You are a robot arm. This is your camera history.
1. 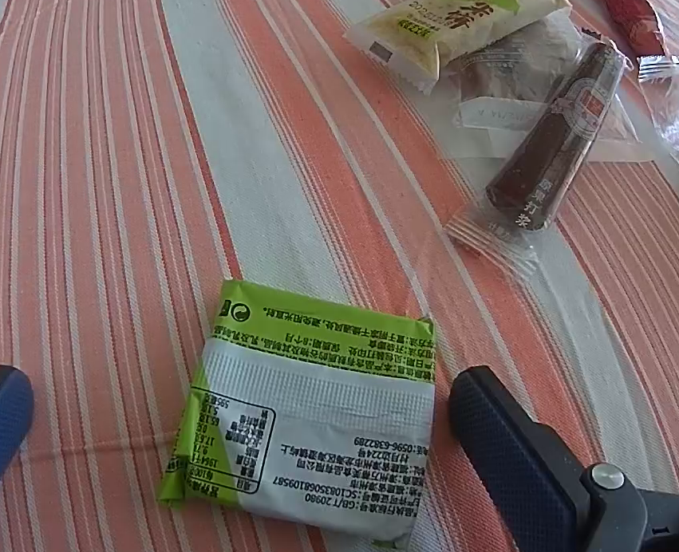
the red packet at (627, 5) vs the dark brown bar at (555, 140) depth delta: 10.0 cm
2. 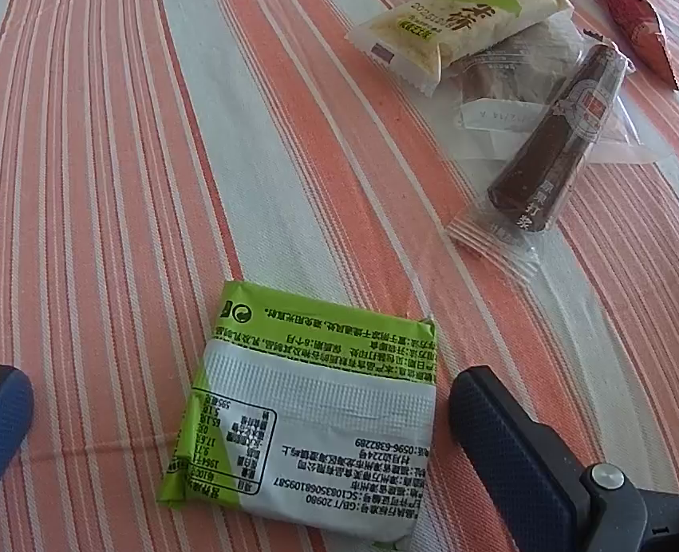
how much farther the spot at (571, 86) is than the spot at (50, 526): 7.0 cm
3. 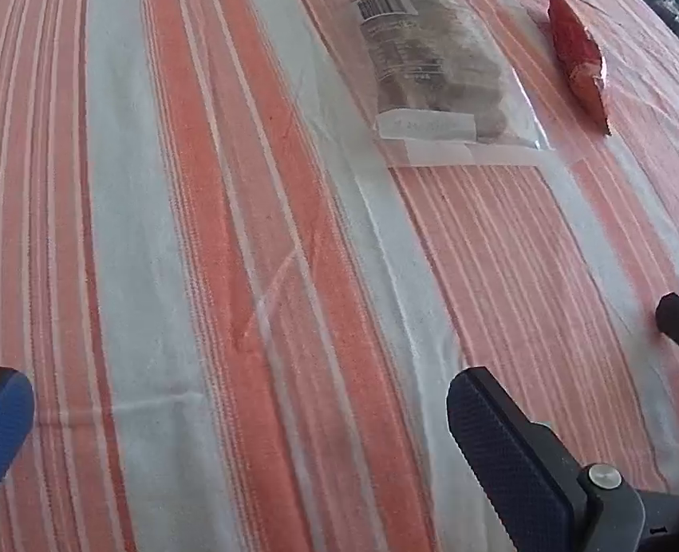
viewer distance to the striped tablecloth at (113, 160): 14.4 cm
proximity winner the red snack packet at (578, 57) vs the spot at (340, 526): the spot at (340, 526)
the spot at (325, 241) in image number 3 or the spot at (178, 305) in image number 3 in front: the spot at (178, 305) in image number 3
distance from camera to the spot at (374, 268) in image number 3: 15.9 cm
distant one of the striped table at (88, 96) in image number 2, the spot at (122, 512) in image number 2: the striped table at (88, 96) in image number 2
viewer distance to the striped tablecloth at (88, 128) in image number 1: 14.7 cm
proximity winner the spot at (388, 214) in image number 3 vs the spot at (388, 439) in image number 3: the spot at (388, 439) in image number 3
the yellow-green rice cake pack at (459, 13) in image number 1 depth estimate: 16.7 cm
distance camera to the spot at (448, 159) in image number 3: 19.6 cm
